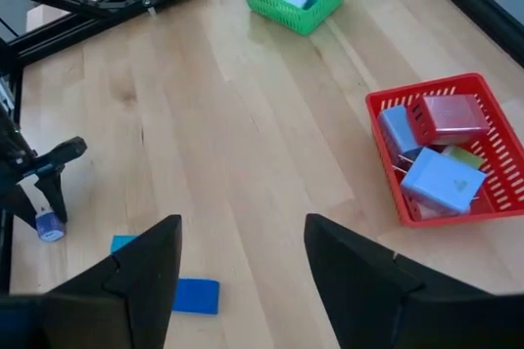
Measured left/right from the fingertips, the light blue block at (441,181) sits 19.5 centimeters right.
Measured left/right from the fingertips, the red basket at (504,200) sits 26.6 centimeters right.
Measured left/right from the fingertips, the green basket at (302,20) sits 11.0 centimeters right.
Measured left/right from the fingertips, the red block at (448,120) sits 20.9 centimeters right.
In the tool frame, the up-or-down offset from the tool line to the green basket at (302,20) is 10.5 centimeters up.
The green basket at (302,20) lies ahead of the gripper tips, along the gripper axis, by 40.8 centimeters.
In the pointing direction, the distance still to close between the jaws and the light blue block at (441,181) is 17.5 centimeters.
